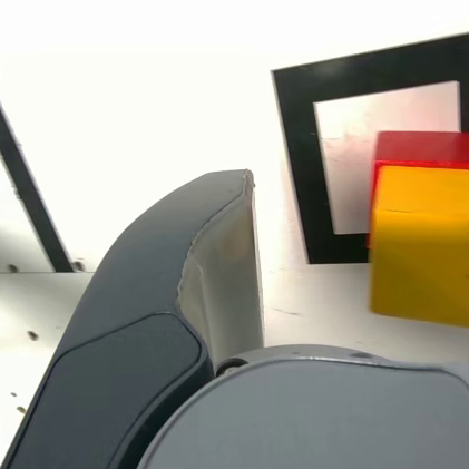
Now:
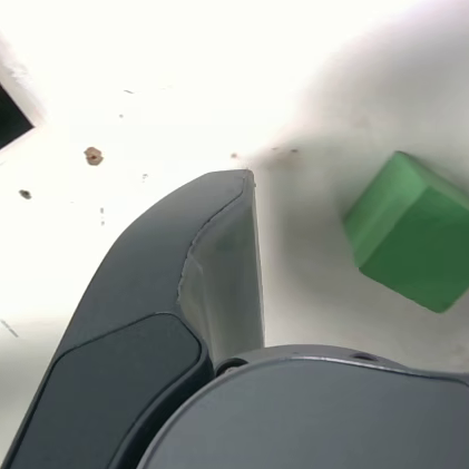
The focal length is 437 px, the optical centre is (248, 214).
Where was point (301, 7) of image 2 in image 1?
out of view
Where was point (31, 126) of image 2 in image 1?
out of view
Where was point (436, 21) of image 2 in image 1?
out of view
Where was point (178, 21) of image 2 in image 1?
out of view
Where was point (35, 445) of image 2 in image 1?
on the gripper
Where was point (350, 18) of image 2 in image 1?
out of view
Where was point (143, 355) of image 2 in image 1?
on the gripper
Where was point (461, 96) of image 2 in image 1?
out of view
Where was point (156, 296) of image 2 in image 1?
on the gripper
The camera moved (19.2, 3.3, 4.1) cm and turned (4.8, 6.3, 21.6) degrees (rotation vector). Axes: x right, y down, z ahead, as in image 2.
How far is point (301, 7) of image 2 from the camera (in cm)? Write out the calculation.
In image 1: out of view, so can't triangulate
Depth ~ 15.7 cm
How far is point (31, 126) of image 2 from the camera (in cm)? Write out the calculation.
In image 1: out of view, so can't triangulate
Depth ~ 18.0 cm
